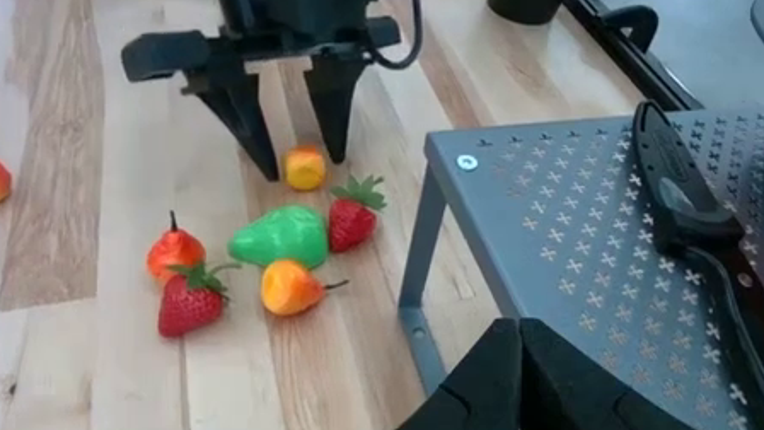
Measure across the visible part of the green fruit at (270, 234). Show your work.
Real size ≈ 5.6 cm
Edge pixels: (236, 232), (327, 238)
Size in pixels = √((327 − 236)² + (238 − 232)²) = 91 px
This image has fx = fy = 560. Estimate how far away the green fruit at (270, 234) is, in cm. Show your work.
Depth = focal length × real size / size in pixels = 560 × 5.6 / 91 = 34.5 cm
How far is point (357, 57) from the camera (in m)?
0.385
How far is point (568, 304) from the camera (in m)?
0.199
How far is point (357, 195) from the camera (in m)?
0.367
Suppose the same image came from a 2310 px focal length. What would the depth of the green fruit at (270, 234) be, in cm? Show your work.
Depth = focal length × real size / size in pixels = 2310 × 5.6 / 91 = 142.2 cm
